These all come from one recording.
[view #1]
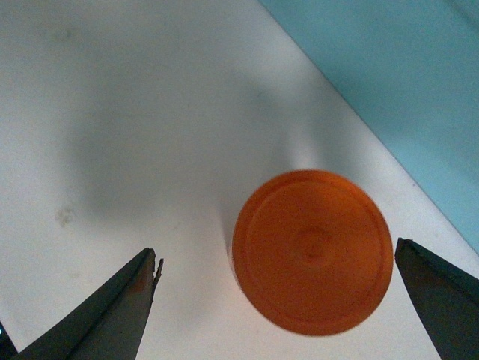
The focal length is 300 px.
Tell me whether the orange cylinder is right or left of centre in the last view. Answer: right
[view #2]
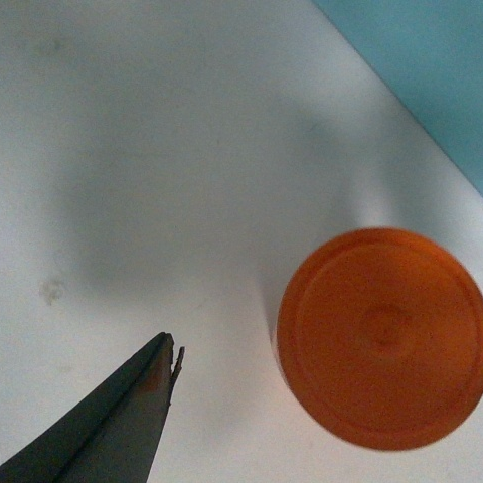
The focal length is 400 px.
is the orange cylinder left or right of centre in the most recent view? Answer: right
